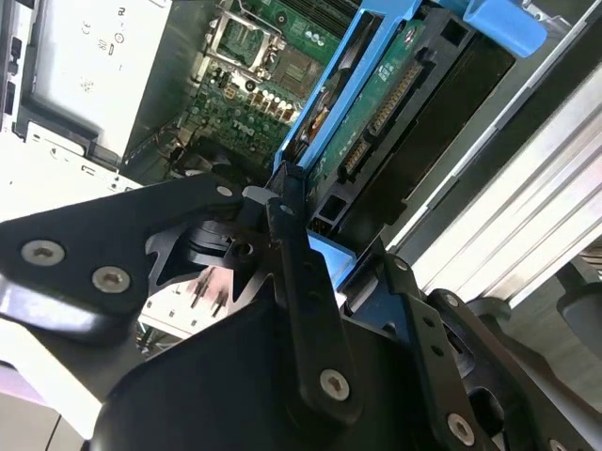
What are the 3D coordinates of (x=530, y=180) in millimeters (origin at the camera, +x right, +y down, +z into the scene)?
(289, -54, 462)

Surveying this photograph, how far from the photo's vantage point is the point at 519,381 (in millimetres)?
92

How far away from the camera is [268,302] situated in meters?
0.084

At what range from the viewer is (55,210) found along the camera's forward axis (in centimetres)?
7.5

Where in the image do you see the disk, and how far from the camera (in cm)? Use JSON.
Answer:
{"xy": [395, 104], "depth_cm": 11.4}

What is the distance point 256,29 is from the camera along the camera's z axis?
369mm

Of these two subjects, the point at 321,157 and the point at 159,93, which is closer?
the point at 321,157

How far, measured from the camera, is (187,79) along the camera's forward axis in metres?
0.389

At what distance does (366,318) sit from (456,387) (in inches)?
1.60

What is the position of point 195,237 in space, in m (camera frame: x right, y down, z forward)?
(-0.029, 0.004, 0.103)

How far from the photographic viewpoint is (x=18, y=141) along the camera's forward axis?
29.5 cm

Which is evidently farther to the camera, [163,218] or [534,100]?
[534,100]

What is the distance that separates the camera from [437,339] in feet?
0.292

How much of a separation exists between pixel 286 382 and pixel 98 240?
4.5cm

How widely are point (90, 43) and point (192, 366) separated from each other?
0.931ft

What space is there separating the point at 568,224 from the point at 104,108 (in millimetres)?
553

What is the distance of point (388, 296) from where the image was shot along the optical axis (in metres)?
0.111

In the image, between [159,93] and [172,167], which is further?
[172,167]

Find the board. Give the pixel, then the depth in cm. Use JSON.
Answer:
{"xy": [244, 85], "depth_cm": 40.6}
